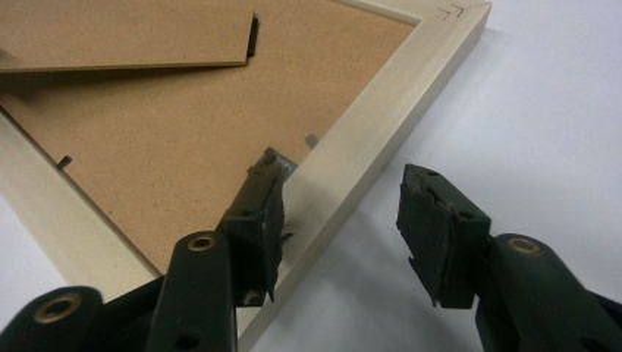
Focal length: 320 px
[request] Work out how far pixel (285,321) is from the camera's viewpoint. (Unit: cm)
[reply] 11.4 cm.
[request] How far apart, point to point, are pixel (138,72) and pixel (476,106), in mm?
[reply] 173 mm
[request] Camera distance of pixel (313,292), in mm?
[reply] Depth: 119 mm.
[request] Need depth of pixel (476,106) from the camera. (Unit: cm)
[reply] It's roughly 14.5 cm from the lens.
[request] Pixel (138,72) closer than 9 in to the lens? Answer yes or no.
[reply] yes
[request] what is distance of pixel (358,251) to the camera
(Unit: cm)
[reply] Somewhere near 12.3 cm.
